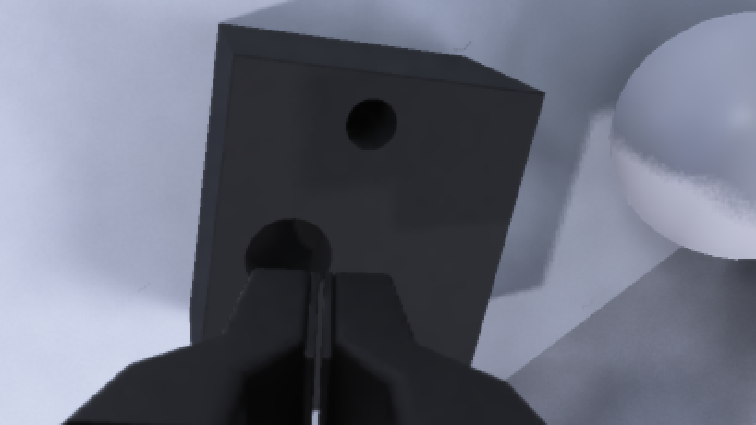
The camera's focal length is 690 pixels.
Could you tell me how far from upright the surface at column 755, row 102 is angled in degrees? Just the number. 40
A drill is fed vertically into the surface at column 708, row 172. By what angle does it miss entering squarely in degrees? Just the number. 50
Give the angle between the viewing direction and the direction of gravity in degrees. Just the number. 28
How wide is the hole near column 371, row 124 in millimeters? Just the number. 11
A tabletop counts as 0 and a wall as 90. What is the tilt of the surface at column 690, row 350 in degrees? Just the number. 90
